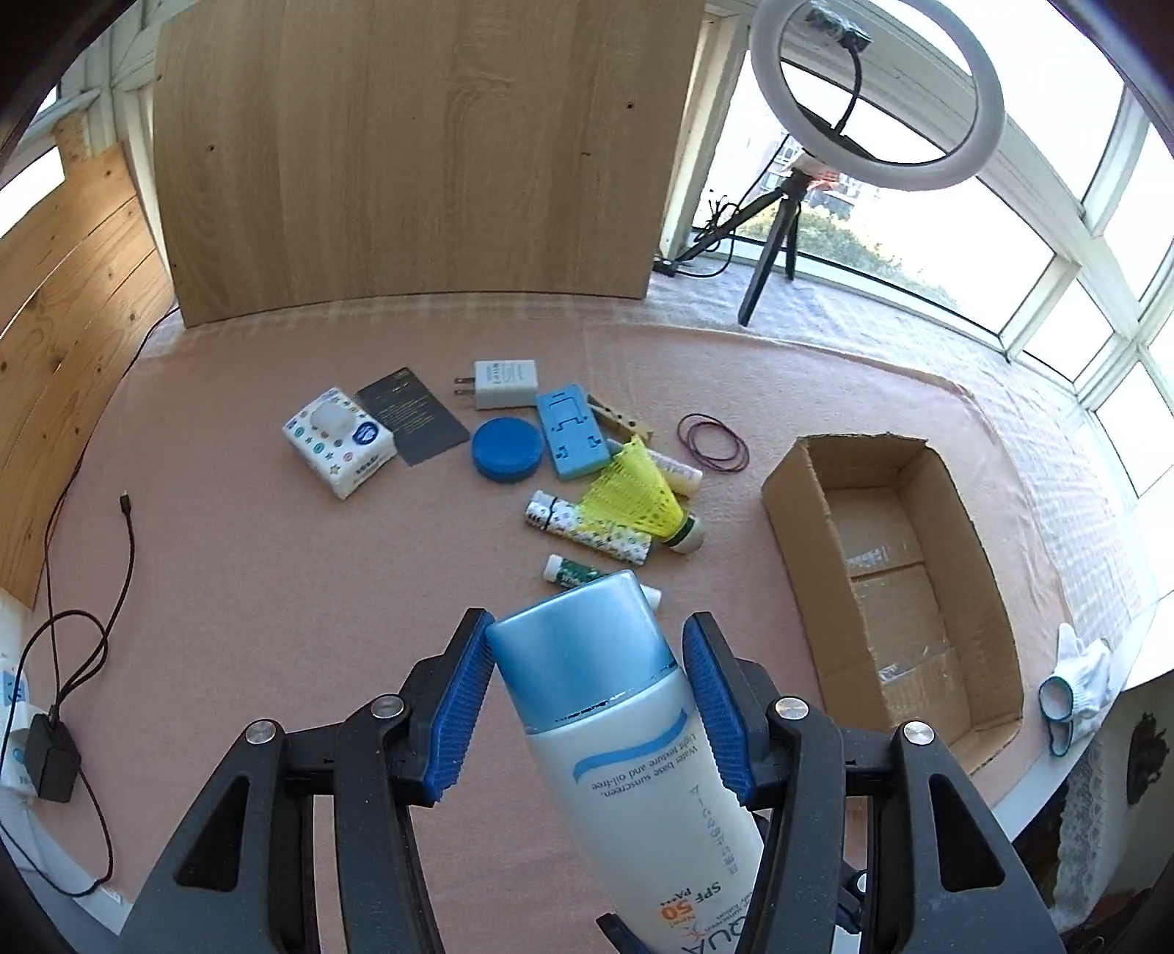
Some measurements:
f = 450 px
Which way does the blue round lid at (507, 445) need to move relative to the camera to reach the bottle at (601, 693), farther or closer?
Closer.
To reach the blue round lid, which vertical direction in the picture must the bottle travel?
Up.
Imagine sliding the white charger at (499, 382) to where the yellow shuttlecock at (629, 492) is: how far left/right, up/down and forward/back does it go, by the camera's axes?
Right: 9.2 cm / down: 8.2 cm / back: 4.3 cm.
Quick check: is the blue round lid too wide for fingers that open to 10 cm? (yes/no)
No.
